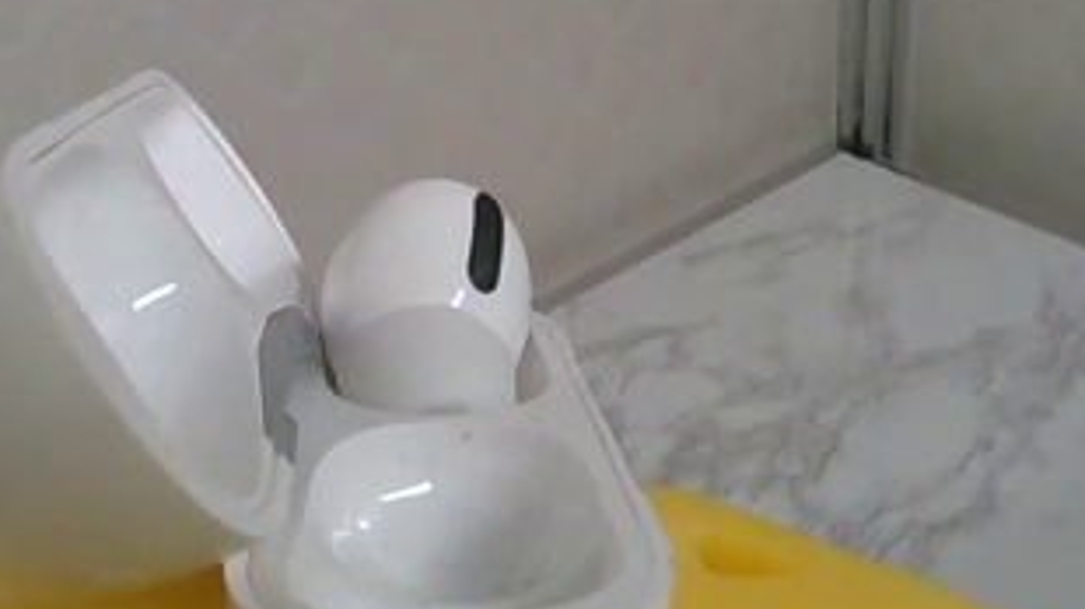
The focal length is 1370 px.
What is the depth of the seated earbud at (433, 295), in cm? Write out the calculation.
Real span ≈ 1.5 cm
Endpoints: (320, 295), (530, 295)
Apparent span = 530 − 320 = 210 px
Distance = focal length × real span ÷ apparent span = 1370 × 1.5 ÷ 210 = 9.8 cm
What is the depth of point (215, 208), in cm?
9.2
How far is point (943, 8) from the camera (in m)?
0.900
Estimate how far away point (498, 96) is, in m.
0.756
